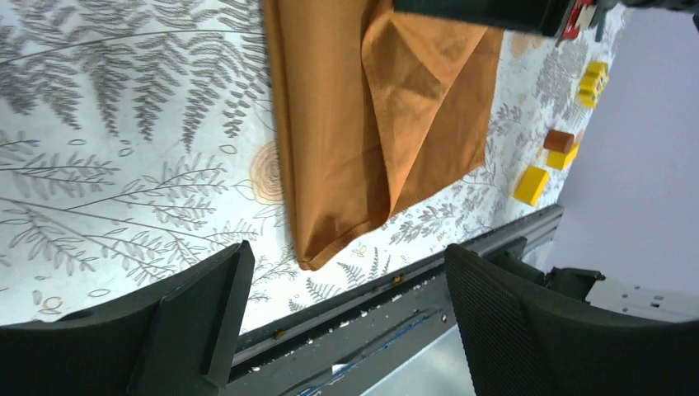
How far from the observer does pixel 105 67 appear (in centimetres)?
13.4

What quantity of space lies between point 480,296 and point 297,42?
0.486 feet

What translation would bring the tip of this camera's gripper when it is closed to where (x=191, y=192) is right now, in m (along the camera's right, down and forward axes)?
(-0.077, -0.023, 0.027)

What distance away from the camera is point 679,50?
574mm

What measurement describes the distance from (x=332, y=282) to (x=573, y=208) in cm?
66.0

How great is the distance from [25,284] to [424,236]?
302mm

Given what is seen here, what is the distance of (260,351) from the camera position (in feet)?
0.849

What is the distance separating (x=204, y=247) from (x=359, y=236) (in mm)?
117

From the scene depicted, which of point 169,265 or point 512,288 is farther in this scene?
point 169,265

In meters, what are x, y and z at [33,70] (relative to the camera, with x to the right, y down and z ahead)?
(-0.109, -0.045, 0.121)

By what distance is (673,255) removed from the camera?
63.1 cm

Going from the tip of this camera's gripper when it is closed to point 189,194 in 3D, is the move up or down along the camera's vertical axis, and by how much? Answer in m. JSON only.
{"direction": "up", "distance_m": 0.022}

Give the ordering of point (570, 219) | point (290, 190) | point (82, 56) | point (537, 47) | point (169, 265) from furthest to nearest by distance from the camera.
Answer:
point (570, 219)
point (537, 47)
point (290, 190)
point (169, 265)
point (82, 56)

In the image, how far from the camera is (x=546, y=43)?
39.1 cm

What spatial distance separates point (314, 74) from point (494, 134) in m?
0.261

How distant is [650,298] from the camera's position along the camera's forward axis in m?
0.375

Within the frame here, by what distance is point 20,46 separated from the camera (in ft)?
0.383

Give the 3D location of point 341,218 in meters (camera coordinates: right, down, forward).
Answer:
(-0.007, 0.012, 0.257)

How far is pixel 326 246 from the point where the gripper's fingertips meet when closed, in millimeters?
107

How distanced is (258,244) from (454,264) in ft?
0.420

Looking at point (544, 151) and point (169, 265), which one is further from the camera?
point (544, 151)

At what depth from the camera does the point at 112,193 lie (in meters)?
0.152

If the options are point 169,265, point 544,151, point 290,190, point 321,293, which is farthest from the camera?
point 544,151

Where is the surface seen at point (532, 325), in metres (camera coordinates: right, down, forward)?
(0.039, 0.026, 0.075)

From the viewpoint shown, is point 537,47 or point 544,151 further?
point 544,151

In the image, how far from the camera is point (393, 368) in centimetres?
42.7

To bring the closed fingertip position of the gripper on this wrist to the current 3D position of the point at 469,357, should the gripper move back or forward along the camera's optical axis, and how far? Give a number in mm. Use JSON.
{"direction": "back", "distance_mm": 33}
